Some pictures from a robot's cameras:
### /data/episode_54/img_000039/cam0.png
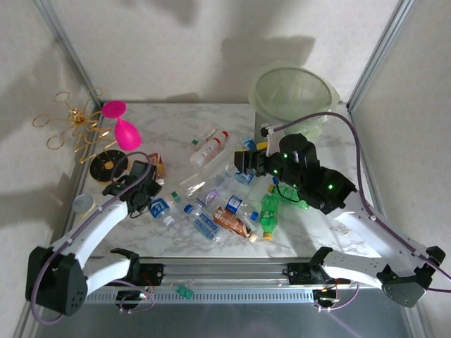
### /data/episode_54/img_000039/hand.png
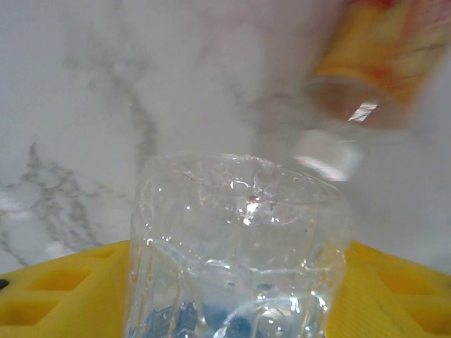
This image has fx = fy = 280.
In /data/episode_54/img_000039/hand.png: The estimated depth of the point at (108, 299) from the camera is 2.4 inches.
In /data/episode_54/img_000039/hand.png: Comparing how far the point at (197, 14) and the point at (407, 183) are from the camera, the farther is the point at (407, 183).
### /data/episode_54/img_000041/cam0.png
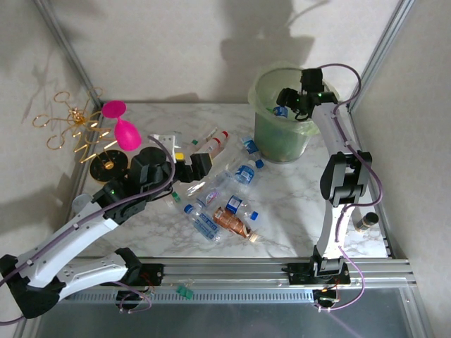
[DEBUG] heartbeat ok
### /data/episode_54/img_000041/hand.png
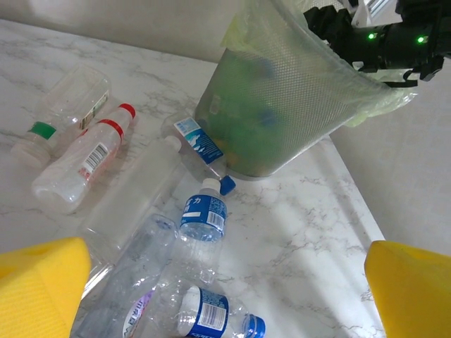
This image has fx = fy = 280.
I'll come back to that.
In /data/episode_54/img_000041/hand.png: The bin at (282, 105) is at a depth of 14.7 inches.
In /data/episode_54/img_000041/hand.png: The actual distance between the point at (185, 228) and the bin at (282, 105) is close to 8.6 inches.
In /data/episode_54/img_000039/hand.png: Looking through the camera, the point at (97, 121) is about 5.7 inches away.
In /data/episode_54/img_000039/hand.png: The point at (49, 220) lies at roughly 5.7 inches from the camera.
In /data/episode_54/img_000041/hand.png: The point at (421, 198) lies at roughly 25.8 inches from the camera.
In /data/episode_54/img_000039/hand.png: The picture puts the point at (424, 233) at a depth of 8.9 inches.
